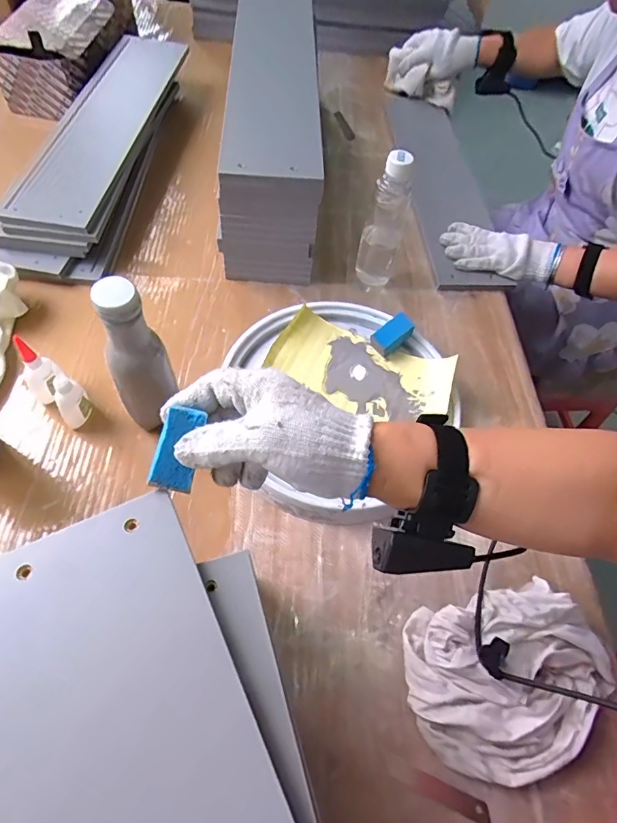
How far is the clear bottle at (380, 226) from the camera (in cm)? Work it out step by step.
Edges: (406, 151), (367, 287)
Actual size ≈ 19.4 cm
Apparent size = √((406 - 367)² + (287 - 151)²) = 141 px
Focal length ≈ 460 px
Depth = focal length · actual size / apparent size = 460 · 19.4 / 141 = 63.3 cm
